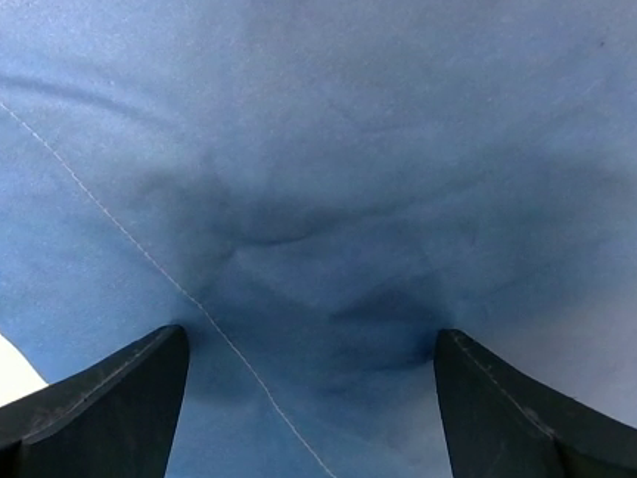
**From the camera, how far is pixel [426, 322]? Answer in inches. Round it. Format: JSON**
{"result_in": 6}

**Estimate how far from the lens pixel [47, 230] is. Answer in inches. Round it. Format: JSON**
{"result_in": 6}

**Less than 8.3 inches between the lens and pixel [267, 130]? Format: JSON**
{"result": true}

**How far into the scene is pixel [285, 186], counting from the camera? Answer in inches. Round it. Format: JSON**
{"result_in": 5}

